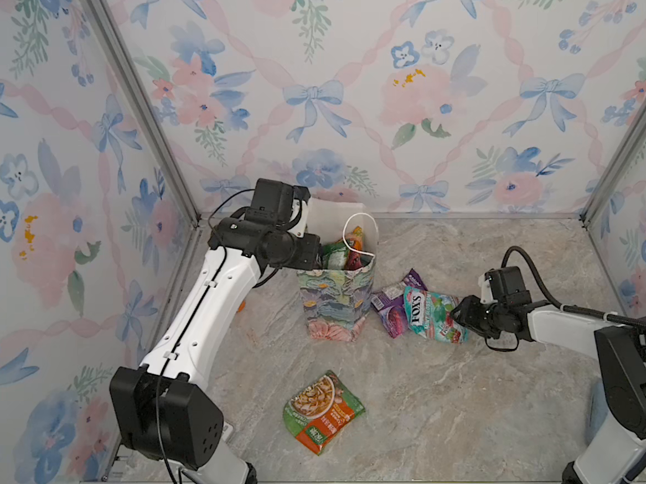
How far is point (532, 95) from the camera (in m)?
0.983
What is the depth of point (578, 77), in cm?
94.4
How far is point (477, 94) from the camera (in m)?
0.983
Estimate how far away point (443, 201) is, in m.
1.237
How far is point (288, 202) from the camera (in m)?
0.642
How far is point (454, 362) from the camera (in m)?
0.945
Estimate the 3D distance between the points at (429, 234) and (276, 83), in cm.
56.9
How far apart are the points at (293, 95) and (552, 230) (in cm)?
80.9
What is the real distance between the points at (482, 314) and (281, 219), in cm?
47.5
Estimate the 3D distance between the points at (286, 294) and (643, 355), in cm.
76.5
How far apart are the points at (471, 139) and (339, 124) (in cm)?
34.5
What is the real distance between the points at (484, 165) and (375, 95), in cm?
36.3
